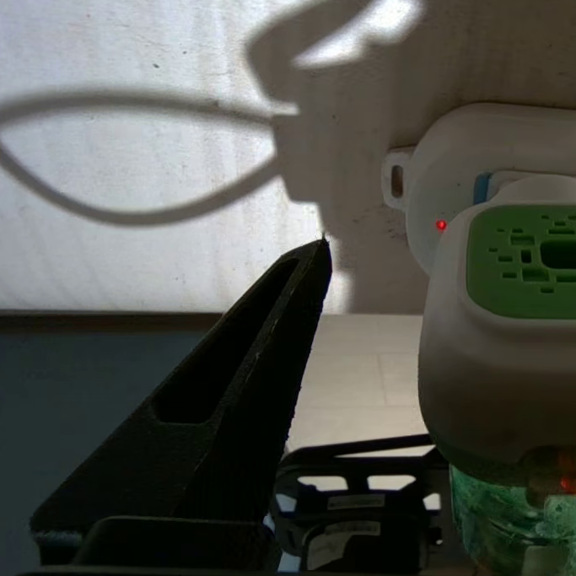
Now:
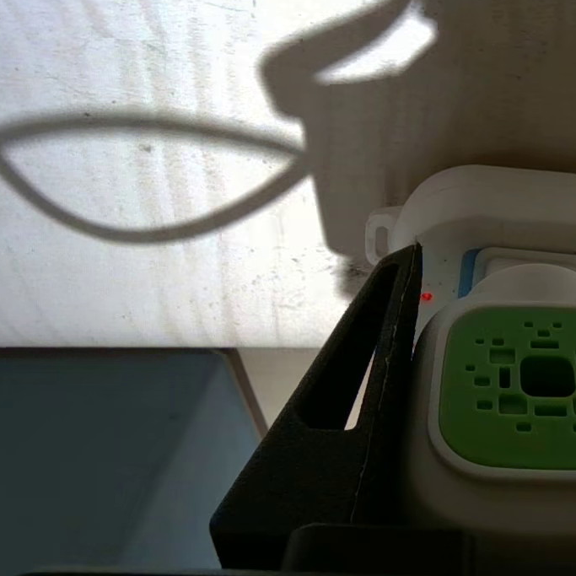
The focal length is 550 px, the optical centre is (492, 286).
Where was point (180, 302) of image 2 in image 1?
[234, 264]
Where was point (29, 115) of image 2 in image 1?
[97, 65]
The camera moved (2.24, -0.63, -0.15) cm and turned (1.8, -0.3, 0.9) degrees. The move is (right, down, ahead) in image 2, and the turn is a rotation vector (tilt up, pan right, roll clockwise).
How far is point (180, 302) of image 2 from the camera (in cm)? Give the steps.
Same point in image 1: (234, 264)
Lens distortion: small
Corrected for the turn = (234, 264) rotated by (-1.8, 0.3, -0.9) degrees = (237, 285)
Parallax in x = 237 - 180 = 57 px
Pixels from centre = 237 - 492 = -255 px
Depth = (focal length × move right - pixels from centre × move ahead) / parallax = (550 × 2.24 - (-255) × (-0.15)) / 57 = (1232 - 38.25) / 57 = 1193.75 / 57 = 20.9 cm
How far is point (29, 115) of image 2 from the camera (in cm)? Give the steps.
Same point in image 1: (97, 65)
Lens distortion: too large to triangulate
Depth ≈ 15.7 cm
